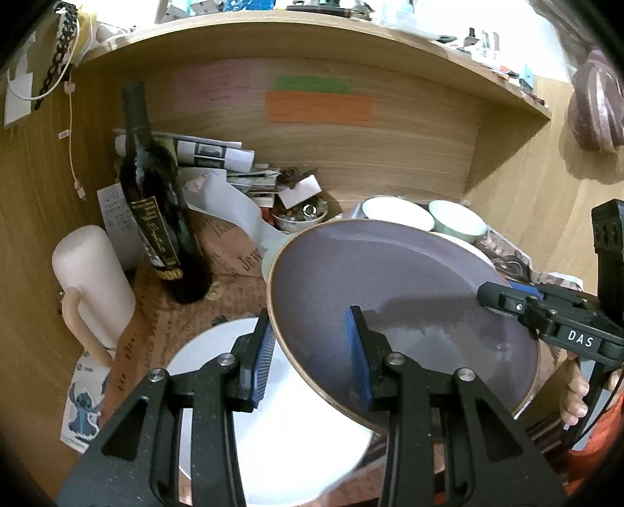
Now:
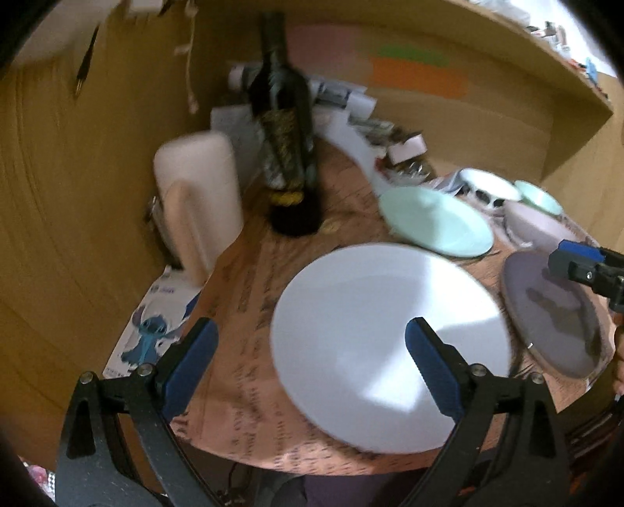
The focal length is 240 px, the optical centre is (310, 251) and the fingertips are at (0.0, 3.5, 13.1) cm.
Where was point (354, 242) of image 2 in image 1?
[234, 311]
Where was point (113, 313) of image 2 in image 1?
[53, 393]
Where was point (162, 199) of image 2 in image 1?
[62, 301]
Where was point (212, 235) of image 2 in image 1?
[109, 324]
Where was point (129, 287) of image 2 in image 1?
[59, 369]
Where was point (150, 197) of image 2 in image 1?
[58, 292]
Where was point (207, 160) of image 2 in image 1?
[90, 263]
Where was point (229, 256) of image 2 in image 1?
[128, 335]
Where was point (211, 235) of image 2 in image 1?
[108, 325]
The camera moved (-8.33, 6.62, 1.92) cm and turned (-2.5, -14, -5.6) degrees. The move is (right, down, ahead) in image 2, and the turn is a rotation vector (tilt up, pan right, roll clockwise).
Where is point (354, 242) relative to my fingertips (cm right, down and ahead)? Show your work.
Match in image 1: (234, 311)
Lens distortion: too large to triangulate
Estimated depth: about 28.9 cm
Right of the camera = (x - centre x) * depth / focal length = (354 - 310) * 28.9 / 240 = 5.3 cm
Down from the camera = (y - centre y) * depth / focal length = (242 - 251) * 28.9 / 240 = -1.1 cm
Offset = (right, down, depth) - fingertips = (5.3, -1.1, 28.9) - (0.0, 3.5, 13.1) = (5.3, -4.6, 15.8) cm
Between the fingers? no
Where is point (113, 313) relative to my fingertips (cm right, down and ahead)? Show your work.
Match in image 1: (53, 393)
Lens distortion: too large to triangulate
Estimated depth: about 15.2 cm
Right of the camera: about -17.4 cm
Down from the camera: about 5.5 cm
Offset = (right, down, depth) - fingertips = (-17.4, 5.5, 15.2) - (0.0, 3.5, 13.1) = (-17.4, 2.0, 2.1) cm
Between the fingers? no
